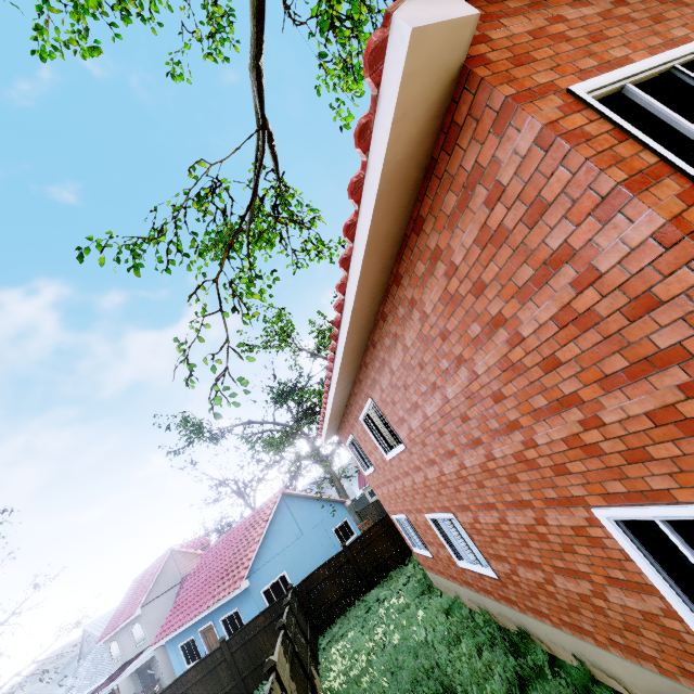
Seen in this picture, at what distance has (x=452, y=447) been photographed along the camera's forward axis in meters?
5.86

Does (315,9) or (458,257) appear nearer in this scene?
(458,257)

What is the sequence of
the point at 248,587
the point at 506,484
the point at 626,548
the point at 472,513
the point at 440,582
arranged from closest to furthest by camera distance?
1. the point at 626,548
2. the point at 506,484
3. the point at 472,513
4. the point at 440,582
5. the point at 248,587

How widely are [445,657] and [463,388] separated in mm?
7698

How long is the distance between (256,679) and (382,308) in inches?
702

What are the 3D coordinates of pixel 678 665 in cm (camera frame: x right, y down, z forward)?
(359, 344, 376)

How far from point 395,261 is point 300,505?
76.4 ft

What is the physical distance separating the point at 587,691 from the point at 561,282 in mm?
6659

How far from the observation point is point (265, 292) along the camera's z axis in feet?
29.5

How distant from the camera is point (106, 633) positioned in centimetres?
3073

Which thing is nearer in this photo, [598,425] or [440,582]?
[598,425]

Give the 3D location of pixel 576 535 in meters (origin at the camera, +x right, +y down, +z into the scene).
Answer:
(2.76, 2.26, 4.17)

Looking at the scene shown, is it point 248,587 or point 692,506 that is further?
point 248,587

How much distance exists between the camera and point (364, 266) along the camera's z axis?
426cm

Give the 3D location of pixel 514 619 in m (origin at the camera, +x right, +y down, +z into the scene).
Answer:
(3.51, 5.71, 7.27)

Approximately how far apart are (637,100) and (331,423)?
33.9 feet

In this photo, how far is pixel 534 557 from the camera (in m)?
5.30

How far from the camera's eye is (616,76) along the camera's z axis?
2.72 m

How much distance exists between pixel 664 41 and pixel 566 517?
4948mm

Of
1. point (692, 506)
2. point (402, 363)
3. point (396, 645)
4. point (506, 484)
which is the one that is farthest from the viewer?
point (396, 645)

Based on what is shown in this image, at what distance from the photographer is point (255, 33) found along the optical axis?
16.8ft

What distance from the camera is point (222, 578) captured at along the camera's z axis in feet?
66.2

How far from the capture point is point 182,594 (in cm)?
2412
